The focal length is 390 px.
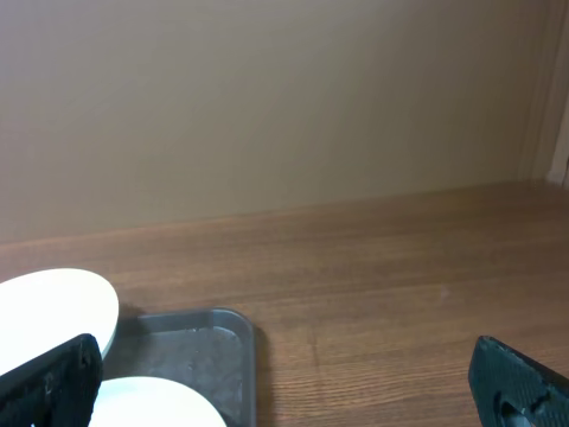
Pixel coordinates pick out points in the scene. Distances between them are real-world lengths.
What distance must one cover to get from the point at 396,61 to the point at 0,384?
599 mm

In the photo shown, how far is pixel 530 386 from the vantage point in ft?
0.236

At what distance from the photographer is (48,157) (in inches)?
21.73

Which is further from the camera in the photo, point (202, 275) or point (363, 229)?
point (363, 229)

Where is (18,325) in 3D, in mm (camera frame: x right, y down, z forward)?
(-267, 113, 384)

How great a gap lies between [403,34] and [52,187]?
1.847ft

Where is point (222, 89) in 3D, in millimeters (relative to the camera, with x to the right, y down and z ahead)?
(-88, -176, 546)

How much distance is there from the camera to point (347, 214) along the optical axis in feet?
1.982

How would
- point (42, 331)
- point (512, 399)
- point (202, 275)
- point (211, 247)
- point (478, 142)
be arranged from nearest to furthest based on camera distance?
1. point (512, 399)
2. point (42, 331)
3. point (202, 275)
4. point (211, 247)
5. point (478, 142)

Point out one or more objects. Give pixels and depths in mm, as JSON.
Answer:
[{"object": "grey tray", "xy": [206, 349], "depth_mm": 359}]

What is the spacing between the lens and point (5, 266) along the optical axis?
0.535 meters

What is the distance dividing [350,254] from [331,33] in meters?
0.307

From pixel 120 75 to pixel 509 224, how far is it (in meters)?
0.576

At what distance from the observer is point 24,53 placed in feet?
1.619

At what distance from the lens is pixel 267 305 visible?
0.414 metres

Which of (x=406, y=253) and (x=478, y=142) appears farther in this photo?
(x=478, y=142)

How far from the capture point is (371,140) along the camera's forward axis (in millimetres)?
611

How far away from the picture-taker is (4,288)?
40.1 cm
